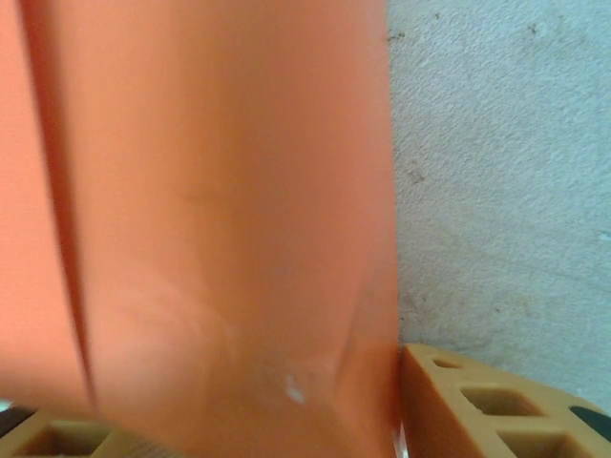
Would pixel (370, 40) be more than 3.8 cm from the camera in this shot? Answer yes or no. Yes.
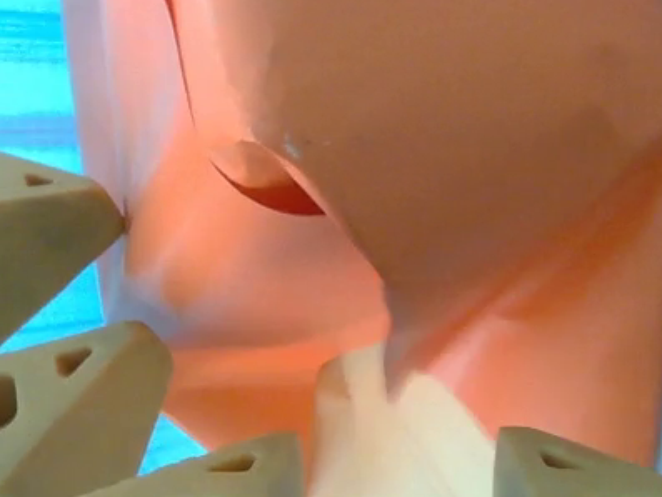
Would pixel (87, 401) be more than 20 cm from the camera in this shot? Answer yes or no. No.
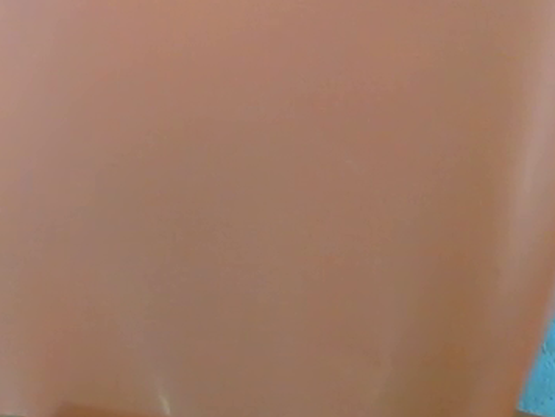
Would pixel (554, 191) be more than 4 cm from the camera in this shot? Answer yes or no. Yes.
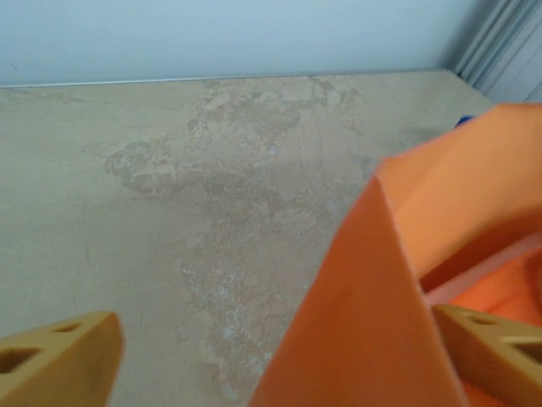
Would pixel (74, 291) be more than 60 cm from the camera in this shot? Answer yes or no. No.
